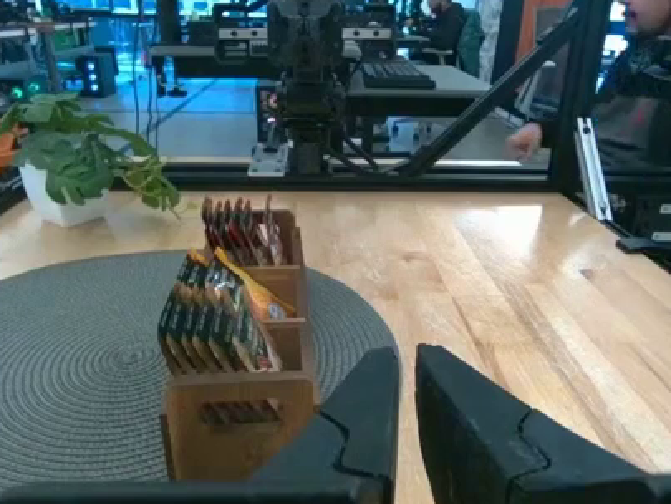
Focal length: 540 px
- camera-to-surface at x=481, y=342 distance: 39.3 cm
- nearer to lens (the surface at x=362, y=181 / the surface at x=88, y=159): The surface at x=88, y=159
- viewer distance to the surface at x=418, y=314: 42.4 cm
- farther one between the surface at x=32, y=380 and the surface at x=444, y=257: The surface at x=444, y=257
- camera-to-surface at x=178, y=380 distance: 25.2 cm
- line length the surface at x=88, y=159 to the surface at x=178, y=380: 36.7 cm
